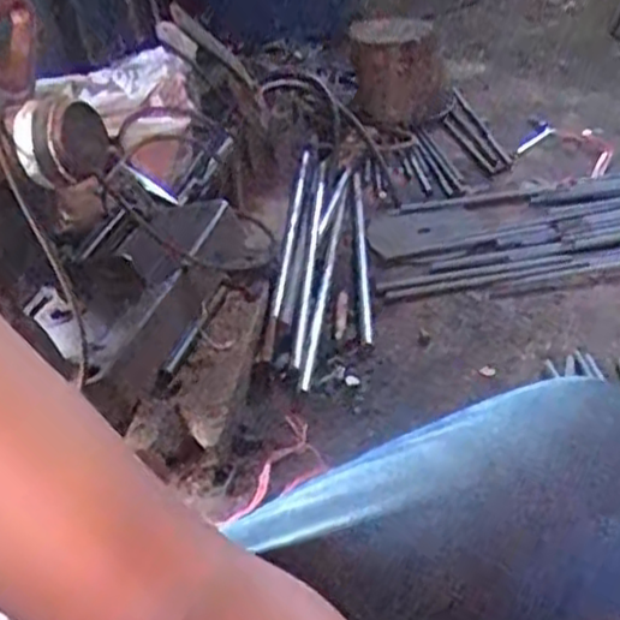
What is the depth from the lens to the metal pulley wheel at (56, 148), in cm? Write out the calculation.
Edge pixels: (13, 144), (112, 144)
Actual size across the view: about 12.3 cm
Size in pixels = 112 - 13 = 99 px
Focal length: about 840 px
Distance from the camera = focal length * actual size / size in pixels = 840 * 12.3 / 99 = 104.4 cm
